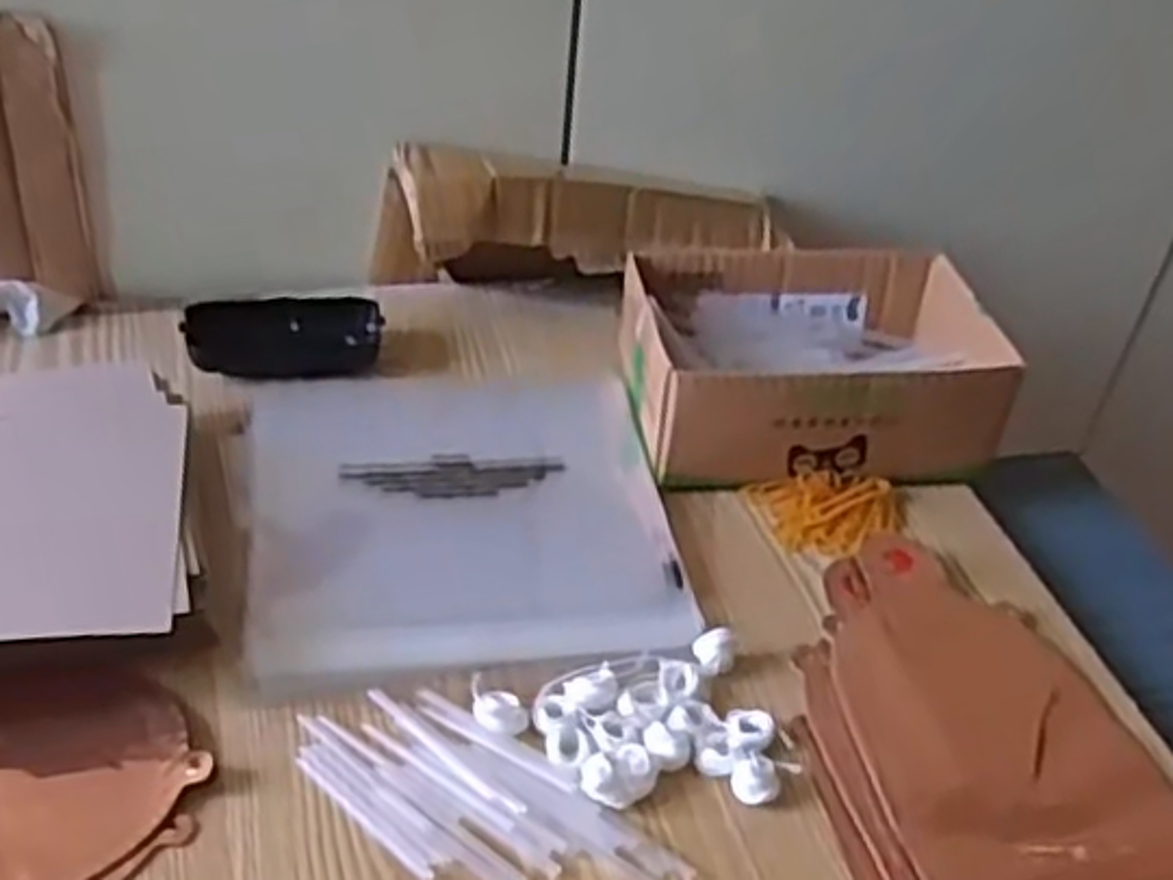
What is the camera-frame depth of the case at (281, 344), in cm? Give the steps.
Opposite edges: (184, 344), (383, 334)
Physical span across the line of sight: about 11.4 cm
Apparent span = sqrt((383 - 184)^2 + (344 - 334)^2) = 199 px
Focal length: about 1280 px
Distance from the camera = focal length * physical span / apparent span = 1280 * 11.4 / 199 = 73.3 cm
